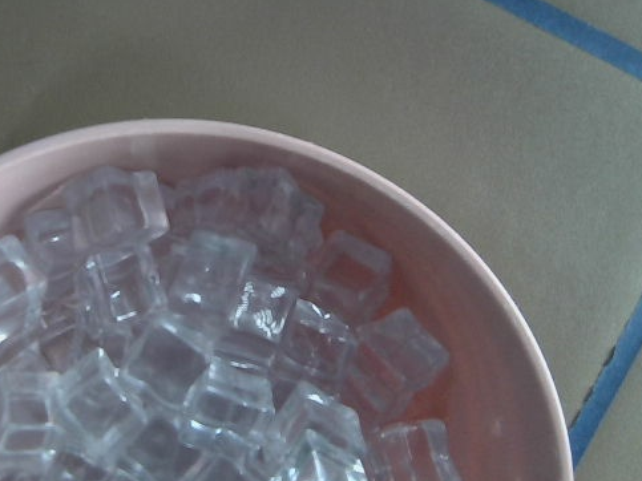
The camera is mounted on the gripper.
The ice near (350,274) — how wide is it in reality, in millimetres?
About 26 mm, judging by the image.

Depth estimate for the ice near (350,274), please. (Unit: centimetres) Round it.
Roughly 20 cm.

